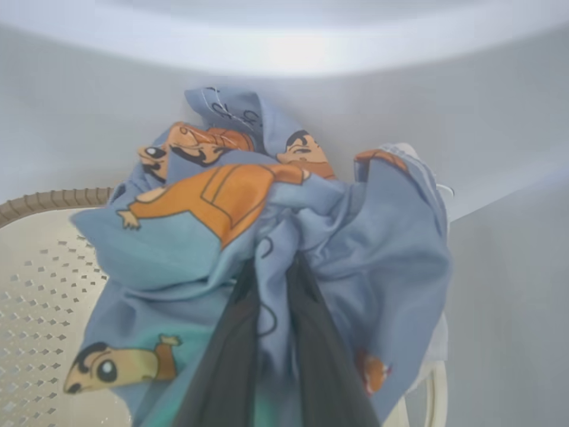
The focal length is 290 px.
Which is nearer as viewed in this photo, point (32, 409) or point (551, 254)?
point (32, 409)

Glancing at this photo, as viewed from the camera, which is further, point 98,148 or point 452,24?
point 98,148

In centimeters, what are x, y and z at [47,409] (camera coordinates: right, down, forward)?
(-19.7, 16.3, 23.2)

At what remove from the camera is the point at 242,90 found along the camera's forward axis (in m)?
0.13

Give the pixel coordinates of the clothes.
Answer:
[189,236]

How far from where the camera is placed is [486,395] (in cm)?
31.1

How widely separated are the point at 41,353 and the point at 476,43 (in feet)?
1.19

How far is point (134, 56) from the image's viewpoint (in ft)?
0.41

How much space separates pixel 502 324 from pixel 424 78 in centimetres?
34.6

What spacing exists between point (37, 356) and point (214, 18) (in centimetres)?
28.6

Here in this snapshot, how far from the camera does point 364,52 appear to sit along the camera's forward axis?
0.436ft

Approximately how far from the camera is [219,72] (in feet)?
0.45

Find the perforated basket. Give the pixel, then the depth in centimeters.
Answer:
[23,297], 20.9 centimeters

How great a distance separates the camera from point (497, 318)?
347 mm

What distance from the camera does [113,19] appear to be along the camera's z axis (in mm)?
113

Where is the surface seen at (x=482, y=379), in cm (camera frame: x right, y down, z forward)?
(21.9, 18.4, 31.7)

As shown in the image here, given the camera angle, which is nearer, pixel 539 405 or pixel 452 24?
pixel 452 24

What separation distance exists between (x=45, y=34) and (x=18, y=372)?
242 mm

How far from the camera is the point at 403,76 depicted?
140 mm
